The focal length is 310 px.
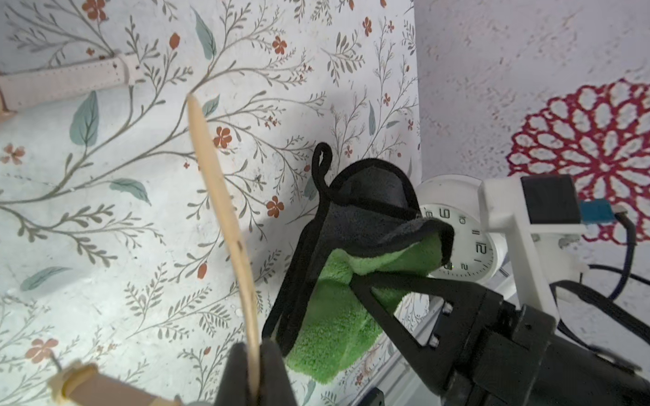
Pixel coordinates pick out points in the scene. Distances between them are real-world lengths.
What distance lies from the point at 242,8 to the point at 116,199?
15.0 centimetres

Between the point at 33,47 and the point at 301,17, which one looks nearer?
the point at 33,47

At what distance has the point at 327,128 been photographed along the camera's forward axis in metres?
0.290

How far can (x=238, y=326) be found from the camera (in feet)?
0.816

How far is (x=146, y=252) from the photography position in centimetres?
18.0

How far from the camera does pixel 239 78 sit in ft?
0.694

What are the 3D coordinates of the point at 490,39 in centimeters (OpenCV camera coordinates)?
(21.3, -20.5, 45.2)

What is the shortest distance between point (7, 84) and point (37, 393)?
157 mm

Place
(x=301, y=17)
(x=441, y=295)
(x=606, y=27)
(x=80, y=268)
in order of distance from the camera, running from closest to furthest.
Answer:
(x=80, y=268) < (x=441, y=295) < (x=301, y=17) < (x=606, y=27)

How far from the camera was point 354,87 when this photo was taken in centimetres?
31.1

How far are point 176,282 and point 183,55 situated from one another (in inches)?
5.58

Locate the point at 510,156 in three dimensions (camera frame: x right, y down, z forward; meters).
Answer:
(0.250, -0.063, 0.489)

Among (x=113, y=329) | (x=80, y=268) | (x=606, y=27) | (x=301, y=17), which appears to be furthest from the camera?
(x=606, y=27)

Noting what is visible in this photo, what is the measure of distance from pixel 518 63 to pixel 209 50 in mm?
416

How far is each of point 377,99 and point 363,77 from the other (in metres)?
0.034

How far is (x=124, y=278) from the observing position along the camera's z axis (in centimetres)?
17.2

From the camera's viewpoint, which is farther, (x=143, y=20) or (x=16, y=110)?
(x=143, y=20)

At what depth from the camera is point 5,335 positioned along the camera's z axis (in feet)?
0.435

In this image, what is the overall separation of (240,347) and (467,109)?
491 millimetres

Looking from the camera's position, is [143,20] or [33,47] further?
[143,20]

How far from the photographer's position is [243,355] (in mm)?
84

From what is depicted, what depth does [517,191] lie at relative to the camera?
0.242 m

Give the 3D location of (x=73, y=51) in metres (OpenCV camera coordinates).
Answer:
(-0.130, -0.074, 0.135)
